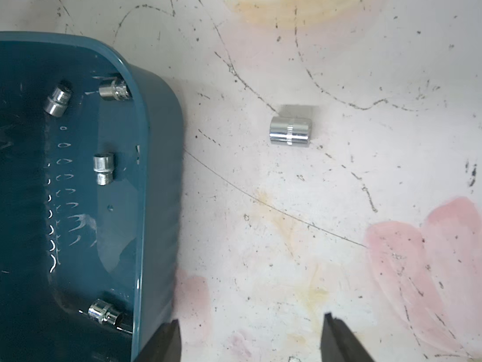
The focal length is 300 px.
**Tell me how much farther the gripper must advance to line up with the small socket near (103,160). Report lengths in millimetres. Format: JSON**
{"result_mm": 162}

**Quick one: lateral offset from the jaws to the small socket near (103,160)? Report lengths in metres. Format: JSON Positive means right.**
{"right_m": -0.122}

